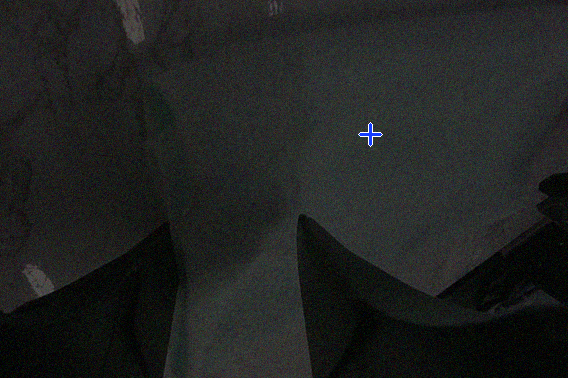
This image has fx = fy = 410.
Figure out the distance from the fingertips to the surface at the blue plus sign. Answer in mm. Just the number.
64

